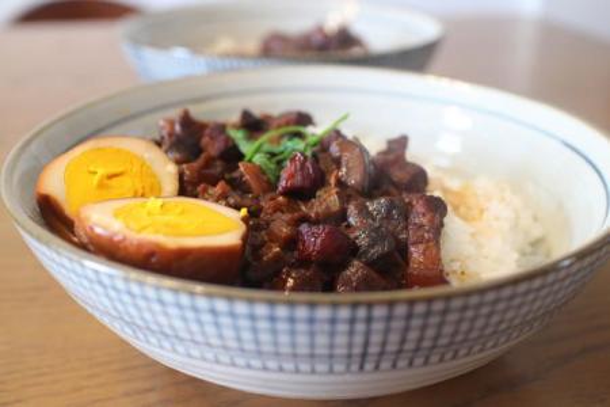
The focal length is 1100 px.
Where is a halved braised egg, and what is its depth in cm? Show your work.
Position in the image: (167, 236)
Opposite edges: (75, 221), (241, 247)
Apparent size = sqrt((241 - 75)^2 + (247 - 221)^2) = 168 px
Physical size ≈ 5.0 cm
Depth = focal length * physical size / apparent size = 1100 * 5.0 / 168 = 32.7 cm
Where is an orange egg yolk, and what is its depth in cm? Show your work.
Position in the image: (174, 219)
Opposite edges: (114, 213), (239, 224)
Apparent size = sqrt((239 - 114)^2 + (224 - 213)^2) = 125 px
Physical size ≈ 3.8 cm
Depth = focal length * physical size / apparent size = 1100 * 3.8 / 125 = 33.4 cm
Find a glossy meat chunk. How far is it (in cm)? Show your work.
Position in the image: (424, 242)
Opposite edges: (422, 286), (427, 196)
Apparent size = sqrt((427 - 422)^2 + (286 - 196)^2) = 90 px
Physical size ≈ 3.0 cm
Depth = focal length * physical size / apparent size = 1100 * 3.0 / 90 = 36.7 cm
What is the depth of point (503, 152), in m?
0.45
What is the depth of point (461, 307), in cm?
29.1
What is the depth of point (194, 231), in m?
0.33
